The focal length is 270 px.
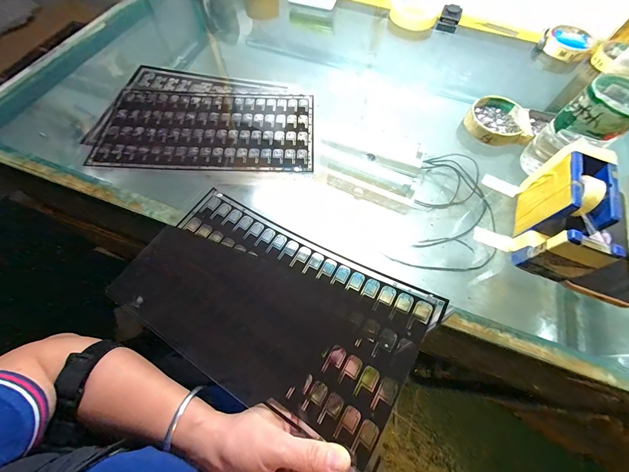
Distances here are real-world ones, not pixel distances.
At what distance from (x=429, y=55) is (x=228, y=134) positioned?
606 mm

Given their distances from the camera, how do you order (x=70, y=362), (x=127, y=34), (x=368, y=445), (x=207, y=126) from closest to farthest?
1. (x=368, y=445)
2. (x=70, y=362)
3. (x=207, y=126)
4. (x=127, y=34)

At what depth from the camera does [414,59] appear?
2.277 feet

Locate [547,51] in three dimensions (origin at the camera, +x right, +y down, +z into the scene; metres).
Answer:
(0.452, -0.359, 0.516)

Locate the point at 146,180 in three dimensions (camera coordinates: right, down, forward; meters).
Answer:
(-0.218, -0.073, 0.345)

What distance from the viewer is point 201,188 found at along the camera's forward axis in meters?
0.337

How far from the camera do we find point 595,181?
0.264 meters

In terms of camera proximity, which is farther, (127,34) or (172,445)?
(127,34)

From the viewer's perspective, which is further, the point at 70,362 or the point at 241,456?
the point at 70,362

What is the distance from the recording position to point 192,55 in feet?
2.389

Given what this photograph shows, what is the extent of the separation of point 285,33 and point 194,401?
0.895 meters

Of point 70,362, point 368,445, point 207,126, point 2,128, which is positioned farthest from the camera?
point 2,128

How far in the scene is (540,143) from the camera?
356mm

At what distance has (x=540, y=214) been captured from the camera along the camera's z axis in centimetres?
29.3

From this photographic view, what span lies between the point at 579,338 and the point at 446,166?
388 millimetres

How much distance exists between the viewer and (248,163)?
0.361 meters

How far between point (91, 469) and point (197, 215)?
0.232 meters

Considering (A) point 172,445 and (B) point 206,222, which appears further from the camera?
(B) point 206,222

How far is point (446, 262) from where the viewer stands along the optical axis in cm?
49.2

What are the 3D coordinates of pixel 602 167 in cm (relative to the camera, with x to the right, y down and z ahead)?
(31.1, -7.5, 28.7)

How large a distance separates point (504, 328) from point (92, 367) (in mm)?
416

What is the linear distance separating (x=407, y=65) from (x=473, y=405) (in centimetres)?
109.9

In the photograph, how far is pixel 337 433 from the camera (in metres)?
0.217
